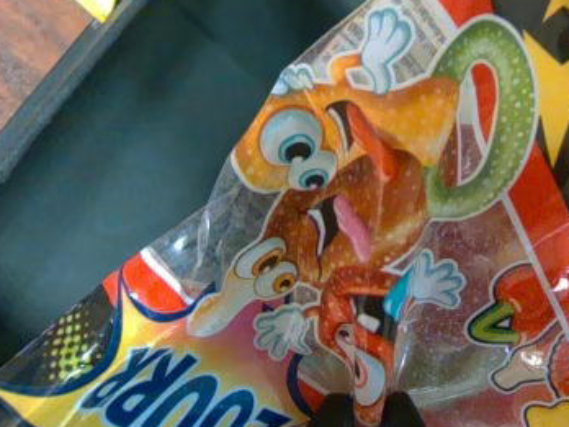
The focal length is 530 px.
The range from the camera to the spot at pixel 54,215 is 200 mm.
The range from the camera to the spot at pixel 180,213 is 218 mm.
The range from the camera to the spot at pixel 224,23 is 207 mm.
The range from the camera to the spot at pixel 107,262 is 210 mm.
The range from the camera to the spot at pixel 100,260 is 209 mm.
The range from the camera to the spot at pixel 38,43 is 192 mm.
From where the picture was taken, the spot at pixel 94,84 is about 196 mm away.
